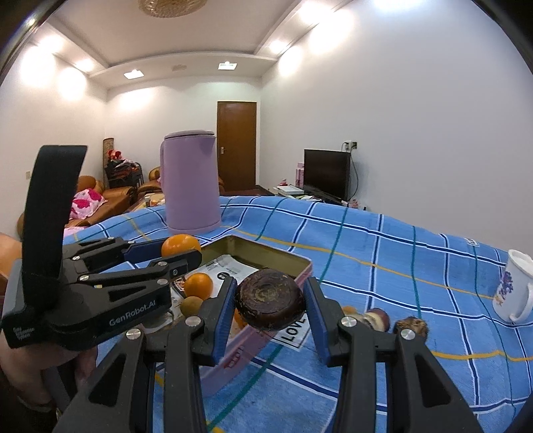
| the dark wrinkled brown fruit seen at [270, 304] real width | 4 cm |
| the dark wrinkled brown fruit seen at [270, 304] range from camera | 10 cm |
